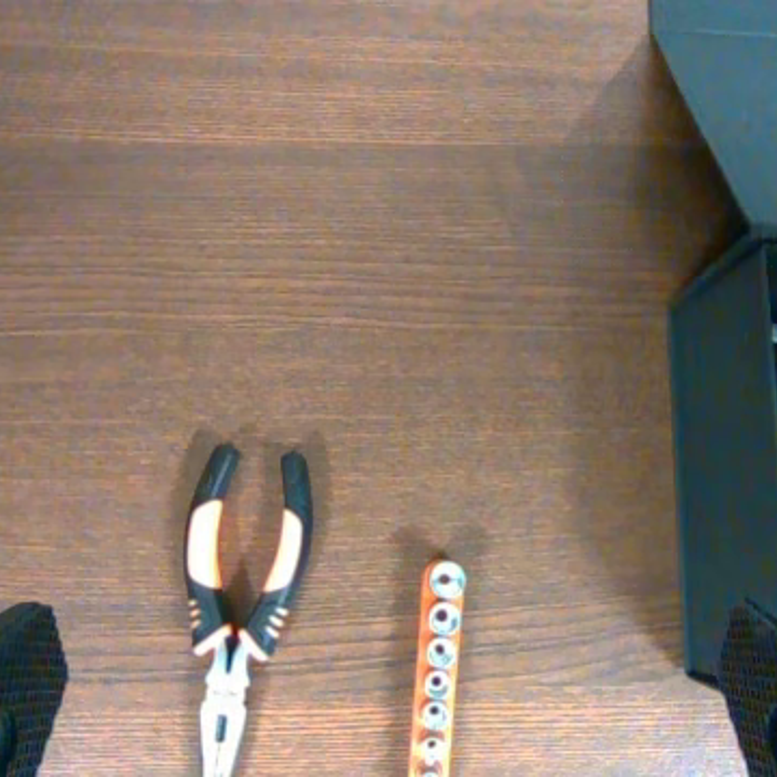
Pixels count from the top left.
How far must I push the gripper forward so the fingertips line up with the socket strip located at column 445, row 579 in mm? Number only. 170
how do i move the hand so it points straight at the pliers located at column 238, row 644, left/right and up/down
(Unit: mm) Number only. Count left and up as positive. 69, -161
Along the direction of approach, how far does the pliers located at column 238, row 644 lie ahead of the tips in mm? Number only. 153
right shift needed to reach the socket strip located at column 445, row 579? Yes or no? yes
